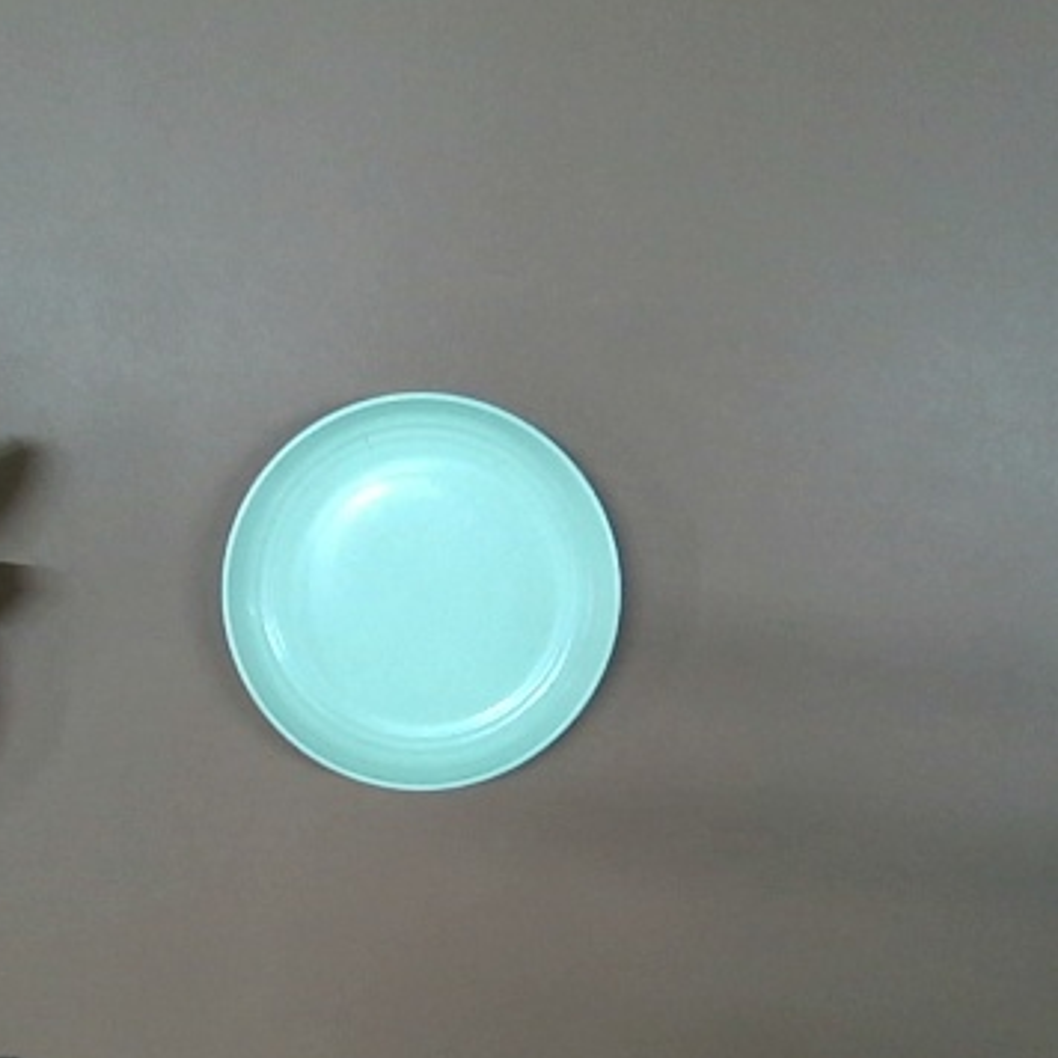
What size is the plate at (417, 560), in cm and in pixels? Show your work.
Actual size ≈ 19.8 cm
Opposite edges: (422, 393), (422, 789)
Apparent size = 789 − 393 = 396 px
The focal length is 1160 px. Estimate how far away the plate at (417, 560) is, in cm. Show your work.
Depth = focal length × actual size / apparent size = 1160 × 19.8 / 396 = 58.0 cm
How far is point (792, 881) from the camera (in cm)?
63.2
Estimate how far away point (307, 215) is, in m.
0.56
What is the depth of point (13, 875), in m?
0.63
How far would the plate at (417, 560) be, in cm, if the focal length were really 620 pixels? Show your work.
Depth = focal length × actual size / apparent size = 620 × 19.8 / 396 = 31.0 cm
